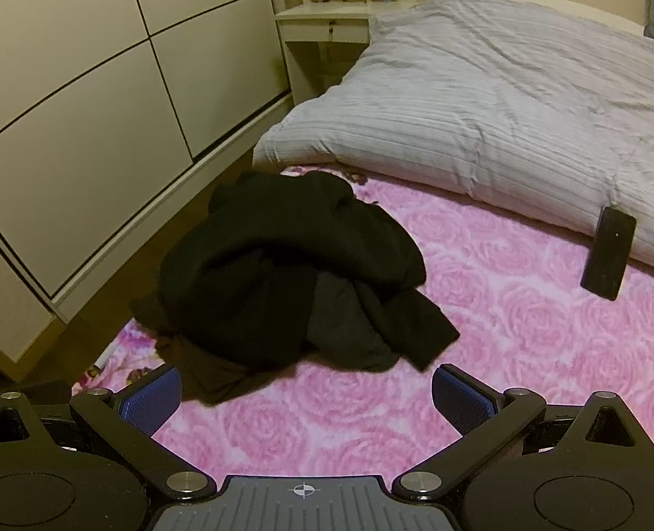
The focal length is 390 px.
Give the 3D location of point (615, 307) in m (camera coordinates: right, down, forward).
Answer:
(0.477, 0.066, 0.530)

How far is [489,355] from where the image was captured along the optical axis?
0.52 meters

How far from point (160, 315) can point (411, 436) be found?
1.299 ft

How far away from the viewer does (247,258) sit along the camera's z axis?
0.47 metres

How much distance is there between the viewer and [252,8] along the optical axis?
146.7 cm

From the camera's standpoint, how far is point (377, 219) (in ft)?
2.04

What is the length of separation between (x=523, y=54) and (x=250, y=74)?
117.6 cm

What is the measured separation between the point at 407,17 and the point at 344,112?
0.61 m

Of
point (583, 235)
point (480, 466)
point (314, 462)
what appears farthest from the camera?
point (583, 235)

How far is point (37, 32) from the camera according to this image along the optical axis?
0.80m

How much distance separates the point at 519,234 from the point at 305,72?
1352 mm

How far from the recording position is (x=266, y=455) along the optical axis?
450 millimetres

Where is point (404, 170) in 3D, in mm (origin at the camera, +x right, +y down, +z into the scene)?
(149, -180, 739)

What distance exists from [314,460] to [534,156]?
590mm

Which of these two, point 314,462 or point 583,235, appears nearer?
point 314,462

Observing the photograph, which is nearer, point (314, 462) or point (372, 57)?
point (314, 462)

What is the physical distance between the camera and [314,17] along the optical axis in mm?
1351

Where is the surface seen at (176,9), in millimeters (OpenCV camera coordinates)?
(-538, -952, 1180)

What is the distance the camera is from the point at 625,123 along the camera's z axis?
0.70 m

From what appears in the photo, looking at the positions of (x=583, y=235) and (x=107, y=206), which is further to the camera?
(x=107, y=206)

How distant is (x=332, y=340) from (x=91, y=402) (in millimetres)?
432

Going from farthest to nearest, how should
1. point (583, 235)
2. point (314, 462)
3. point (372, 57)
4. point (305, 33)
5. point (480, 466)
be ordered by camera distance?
1. point (305, 33)
2. point (372, 57)
3. point (583, 235)
4. point (314, 462)
5. point (480, 466)

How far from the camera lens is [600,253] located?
55.8cm
